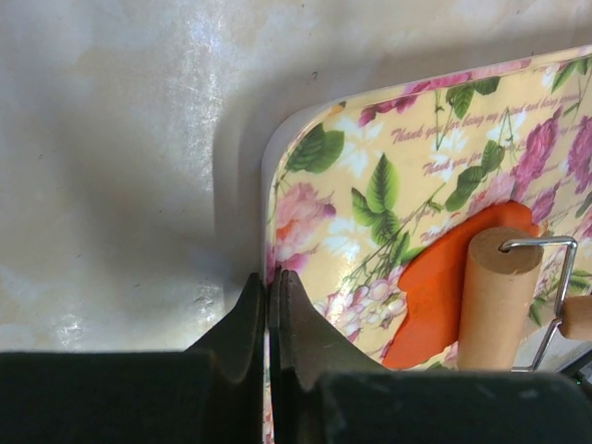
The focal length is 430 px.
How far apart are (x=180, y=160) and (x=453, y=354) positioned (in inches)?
9.18

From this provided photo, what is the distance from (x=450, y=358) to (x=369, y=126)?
0.639 ft

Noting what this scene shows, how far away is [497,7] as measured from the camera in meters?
0.151

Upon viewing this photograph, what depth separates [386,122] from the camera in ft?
0.474

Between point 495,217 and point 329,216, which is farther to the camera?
point 495,217

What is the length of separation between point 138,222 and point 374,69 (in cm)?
8.3

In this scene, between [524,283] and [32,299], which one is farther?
[524,283]

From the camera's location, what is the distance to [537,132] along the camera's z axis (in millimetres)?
204

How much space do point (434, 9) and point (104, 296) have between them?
130mm

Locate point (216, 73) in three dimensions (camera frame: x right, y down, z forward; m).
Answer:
(-0.020, -0.036, 0.106)

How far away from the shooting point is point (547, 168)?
22.7 cm

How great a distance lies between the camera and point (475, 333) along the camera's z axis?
233mm

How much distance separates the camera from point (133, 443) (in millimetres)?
29

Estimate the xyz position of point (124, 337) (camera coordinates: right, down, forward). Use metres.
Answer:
(-0.053, 0.035, 0.130)

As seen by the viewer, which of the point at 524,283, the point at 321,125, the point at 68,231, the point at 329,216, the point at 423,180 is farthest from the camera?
the point at 524,283

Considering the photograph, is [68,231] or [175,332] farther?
[175,332]

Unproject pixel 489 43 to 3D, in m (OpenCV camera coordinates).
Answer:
(0.069, -0.064, 0.158)

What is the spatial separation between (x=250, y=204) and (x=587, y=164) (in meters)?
0.220

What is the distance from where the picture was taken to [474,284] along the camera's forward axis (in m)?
0.214

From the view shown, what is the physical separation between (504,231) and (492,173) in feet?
0.107

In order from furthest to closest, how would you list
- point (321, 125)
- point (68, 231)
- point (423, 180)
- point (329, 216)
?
point (423, 180) → point (329, 216) → point (321, 125) → point (68, 231)

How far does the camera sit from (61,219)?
10.1 centimetres

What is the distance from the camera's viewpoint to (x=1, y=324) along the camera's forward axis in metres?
0.105
